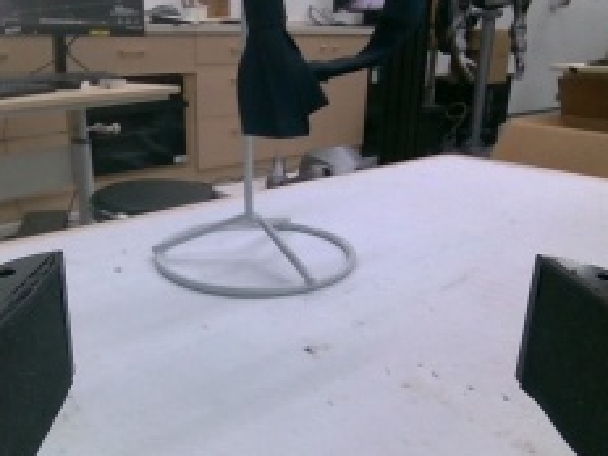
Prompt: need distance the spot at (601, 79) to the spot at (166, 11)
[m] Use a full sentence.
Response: The distance of the spot at (601, 79) from the spot at (166, 11) is about 1.99 m.

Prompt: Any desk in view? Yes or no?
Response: yes

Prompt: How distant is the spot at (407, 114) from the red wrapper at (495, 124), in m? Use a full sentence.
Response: This image doesn't seem to have a red wrapper in it.

